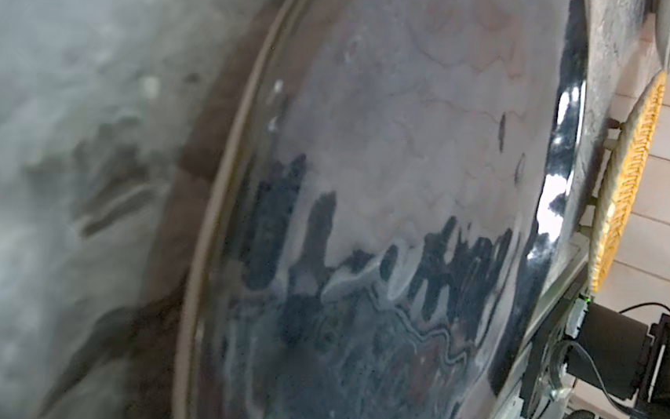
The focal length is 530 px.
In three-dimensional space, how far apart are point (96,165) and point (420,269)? Approx. 6.8 cm.
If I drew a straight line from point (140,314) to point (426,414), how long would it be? Approx. 8.2 cm.
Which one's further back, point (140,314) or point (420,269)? Point (420,269).
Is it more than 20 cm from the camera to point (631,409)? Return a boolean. True
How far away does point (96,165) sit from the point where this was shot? Approx. 6.5 cm.
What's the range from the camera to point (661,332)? Approx. 40.9 cm.
